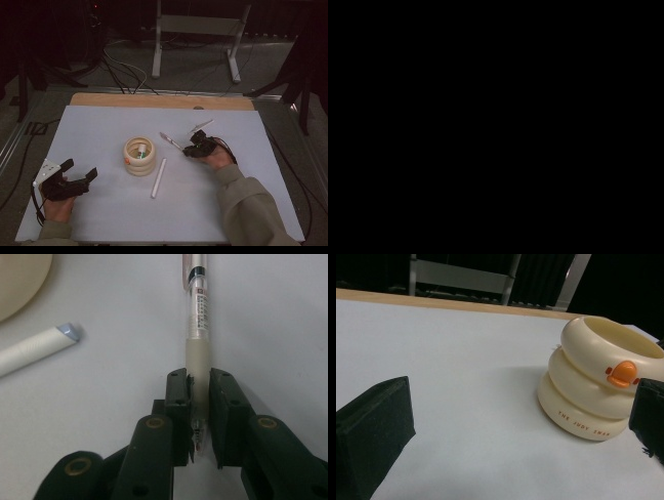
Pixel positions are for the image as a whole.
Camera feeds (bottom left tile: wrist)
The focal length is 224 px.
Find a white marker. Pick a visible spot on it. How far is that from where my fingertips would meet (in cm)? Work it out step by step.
Where the fingertips would meet: at (193, 389), depth ≈ 11.2 cm
White marker: at (10, 359), depth ≈ 11.7 cm
Ahead = object depth - fingertip depth = 11.7 - 11.2 = 0.5 cm
Right of the fingertips ≈ -9.6 cm
Down from the fingertips ≈ -1.6 cm
Straight-line distance = √(ahead² + right² + down²) = √(0.5² + (-9.6)² + (-1.6)²) = 9.7 cm
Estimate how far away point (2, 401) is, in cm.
12.1
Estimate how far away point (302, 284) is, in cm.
12.6
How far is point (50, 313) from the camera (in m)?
0.14
